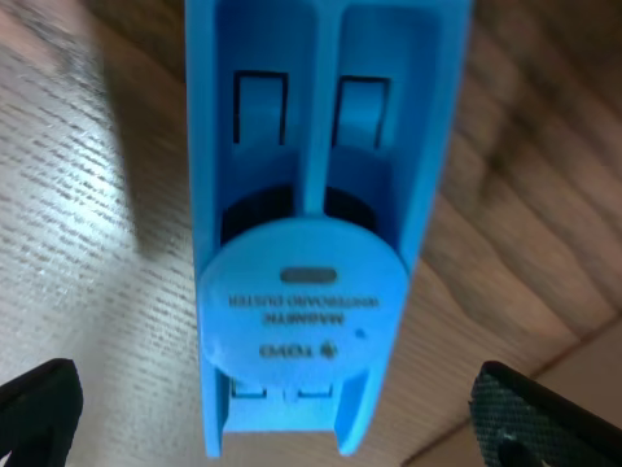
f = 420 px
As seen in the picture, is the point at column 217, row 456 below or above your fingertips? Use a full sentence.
The point at column 217, row 456 appears below the fingertips in the picture.
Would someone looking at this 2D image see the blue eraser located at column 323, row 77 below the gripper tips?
No.
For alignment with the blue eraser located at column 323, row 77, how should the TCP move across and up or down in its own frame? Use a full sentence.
It's 1.1 cm to the right and 6.4 cm up in the gripper's frame.
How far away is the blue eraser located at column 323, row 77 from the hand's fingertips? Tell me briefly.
I estimate 6.6 cm.
